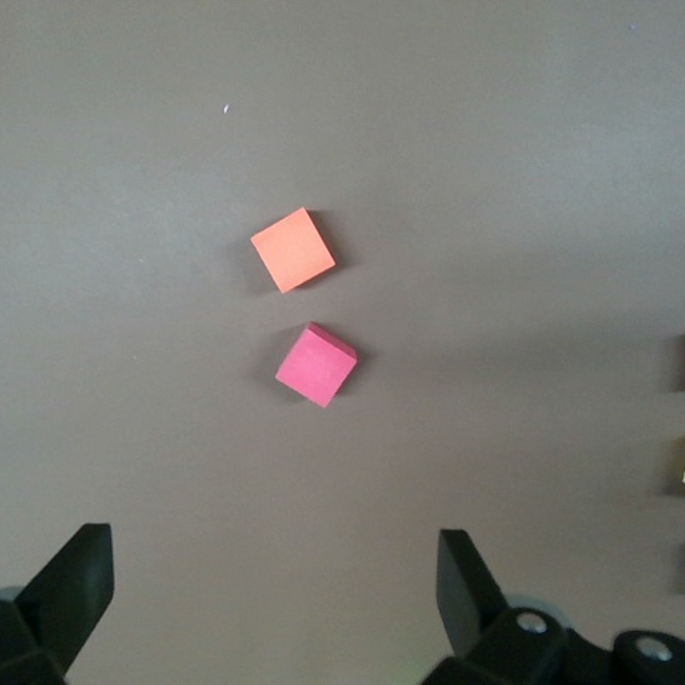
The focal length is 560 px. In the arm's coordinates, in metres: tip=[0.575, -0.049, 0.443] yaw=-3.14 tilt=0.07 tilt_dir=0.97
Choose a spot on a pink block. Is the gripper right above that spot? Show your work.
Pink block: at (317, 364)
Going straight down, the gripper lands at: (317, 352)
Gap right in the image ~ 0.000 m
Gap up in the image ~ -0.012 m
Image right, in the arm's axes = (cos(yaw), sin(yaw)) = (cos(-3.14), sin(-3.14)) = (-1.000, -0.002)
Image up, in the arm's axes = (-sin(yaw), cos(yaw)) = (0.002, -1.000)
Move = gap right * image right + gap up * image up = 0.000 * (-1.000, -0.002) + (-0.012) * (0.002, -1.000) = (0.000, 0.012) m
Goal = tip + move = (0.575, -0.049) + (0.000, 0.012) = (0.575, -0.037) m
Length of the move = sqrt(0.000**2 + 0.012**2) = 0.012 m
Lined up (within 0.02 m)? 0.012 < 0.02, so yes
